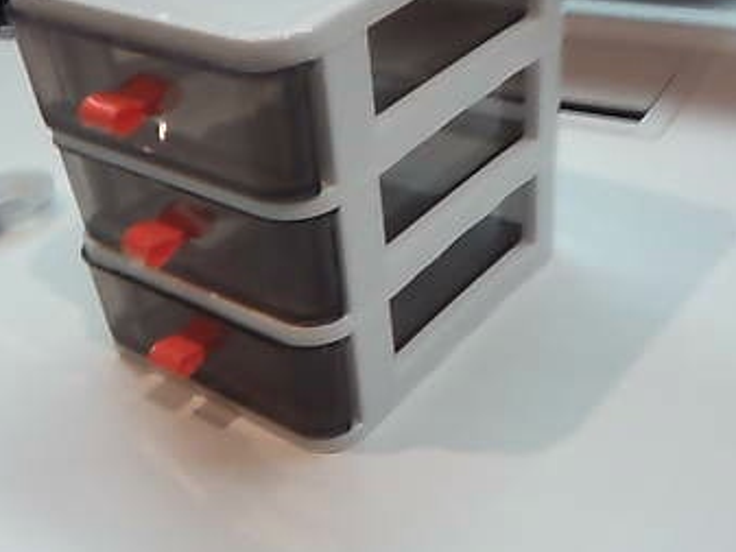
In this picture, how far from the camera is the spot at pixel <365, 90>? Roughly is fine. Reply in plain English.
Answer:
The spot at pixel <365, 90> is at a depth of 30cm.
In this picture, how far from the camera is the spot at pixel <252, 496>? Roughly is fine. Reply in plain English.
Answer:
The spot at pixel <252, 496> is at a depth of 34cm.
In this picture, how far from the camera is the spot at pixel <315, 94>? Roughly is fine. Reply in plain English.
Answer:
The spot at pixel <315, 94> is at a depth of 28cm.
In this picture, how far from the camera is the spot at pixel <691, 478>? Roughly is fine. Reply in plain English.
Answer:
The spot at pixel <691, 478> is at a depth of 33cm.
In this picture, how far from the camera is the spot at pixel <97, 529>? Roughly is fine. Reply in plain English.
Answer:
The spot at pixel <97, 529> is at a depth of 34cm.
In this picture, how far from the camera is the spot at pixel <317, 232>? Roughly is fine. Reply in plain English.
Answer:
The spot at pixel <317, 232> is at a depth of 31cm.
